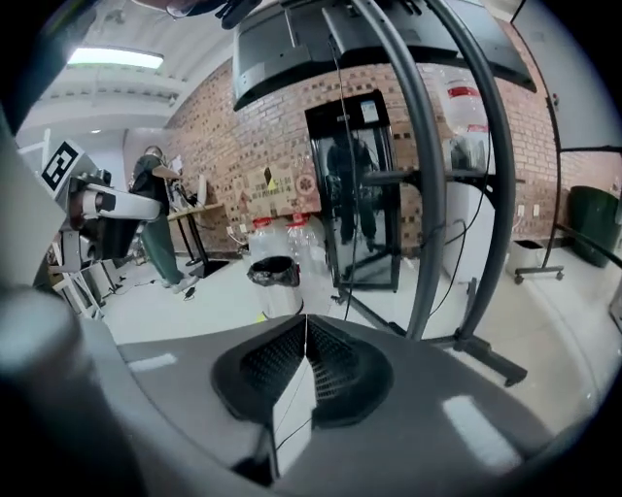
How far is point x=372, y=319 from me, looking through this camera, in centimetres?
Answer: 50.7
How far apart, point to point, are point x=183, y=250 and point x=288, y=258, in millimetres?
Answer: 2622
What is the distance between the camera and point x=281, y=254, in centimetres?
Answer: 85.8
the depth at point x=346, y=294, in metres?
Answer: 0.681
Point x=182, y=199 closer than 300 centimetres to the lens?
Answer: yes
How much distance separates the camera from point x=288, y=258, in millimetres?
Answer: 790
